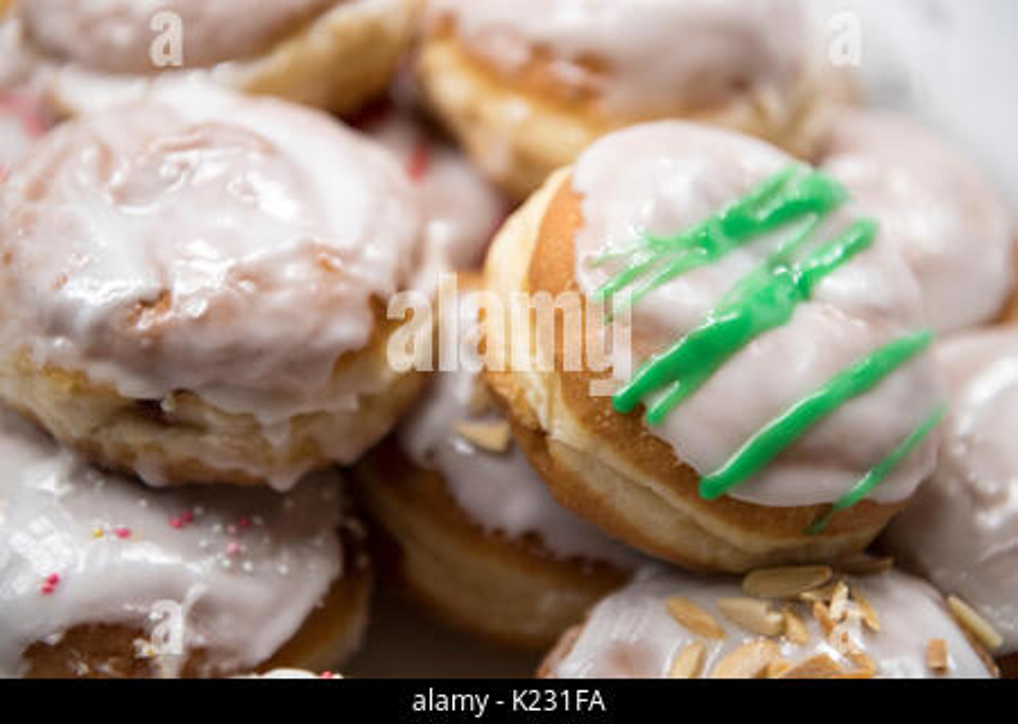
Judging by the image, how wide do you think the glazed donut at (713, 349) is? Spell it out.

three inches

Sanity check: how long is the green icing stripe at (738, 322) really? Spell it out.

two inches

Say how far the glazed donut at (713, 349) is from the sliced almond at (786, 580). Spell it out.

two inches

